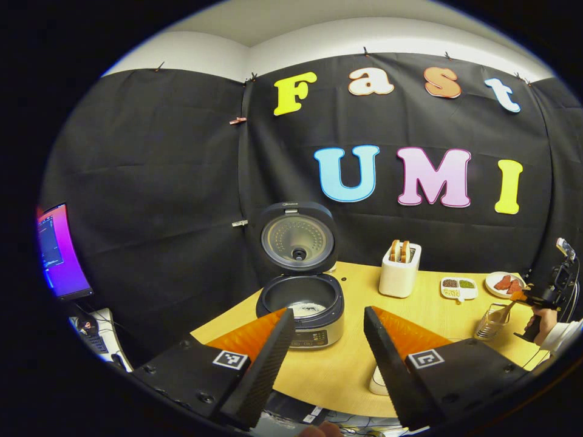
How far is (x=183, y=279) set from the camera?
873mm

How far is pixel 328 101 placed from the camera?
0.85 m

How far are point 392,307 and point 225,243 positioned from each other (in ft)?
3.13

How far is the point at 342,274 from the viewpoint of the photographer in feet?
2.79

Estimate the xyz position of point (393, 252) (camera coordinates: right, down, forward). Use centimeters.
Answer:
(36.2, 13.9, 61.9)

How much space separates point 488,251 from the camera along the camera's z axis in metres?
0.57

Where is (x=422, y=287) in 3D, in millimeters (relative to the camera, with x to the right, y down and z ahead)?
(511, 320, 603)

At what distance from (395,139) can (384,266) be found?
0.64m

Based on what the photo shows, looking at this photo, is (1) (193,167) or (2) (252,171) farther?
(2) (252,171)

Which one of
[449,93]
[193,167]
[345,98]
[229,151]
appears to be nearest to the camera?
[449,93]

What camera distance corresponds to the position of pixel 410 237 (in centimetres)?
80.4

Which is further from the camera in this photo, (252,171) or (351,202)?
(252,171)

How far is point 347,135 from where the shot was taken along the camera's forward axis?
85.6 cm

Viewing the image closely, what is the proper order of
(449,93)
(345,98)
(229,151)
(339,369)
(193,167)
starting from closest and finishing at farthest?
1. (339,369)
2. (449,93)
3. (345,98)
4. (193,167)
5. (229,151)

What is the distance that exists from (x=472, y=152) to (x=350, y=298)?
910mm

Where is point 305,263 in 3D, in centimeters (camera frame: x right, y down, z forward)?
(4.0, 15.5, 57.2)

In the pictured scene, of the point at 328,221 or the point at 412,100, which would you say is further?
the point at 412,100

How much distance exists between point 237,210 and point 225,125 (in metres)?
0.63

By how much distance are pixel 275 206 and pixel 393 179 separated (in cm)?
60.8

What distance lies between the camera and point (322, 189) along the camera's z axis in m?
1.00

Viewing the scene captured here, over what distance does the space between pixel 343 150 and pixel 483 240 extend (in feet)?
2.89

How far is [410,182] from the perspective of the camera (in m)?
0.75

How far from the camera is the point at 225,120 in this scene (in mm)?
1059
